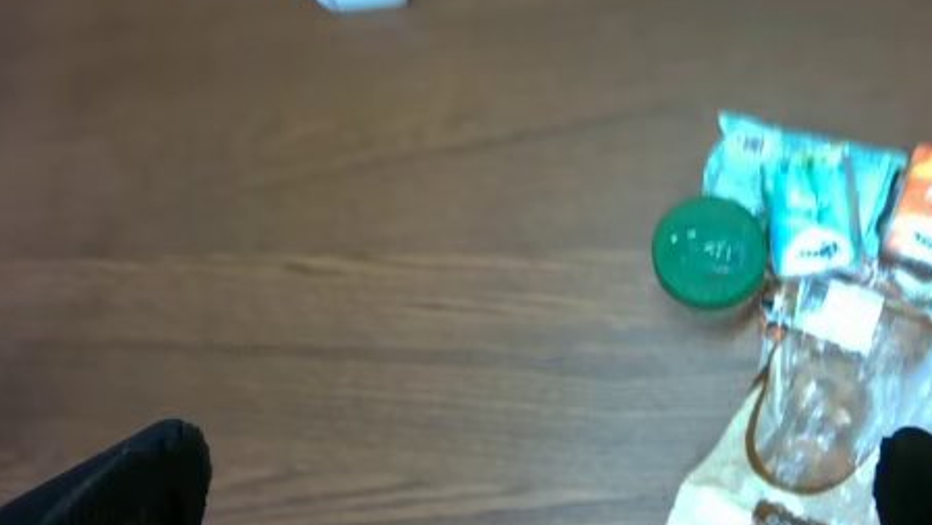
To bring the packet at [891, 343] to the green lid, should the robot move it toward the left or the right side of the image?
left

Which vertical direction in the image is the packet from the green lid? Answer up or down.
down

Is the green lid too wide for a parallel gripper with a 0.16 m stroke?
no

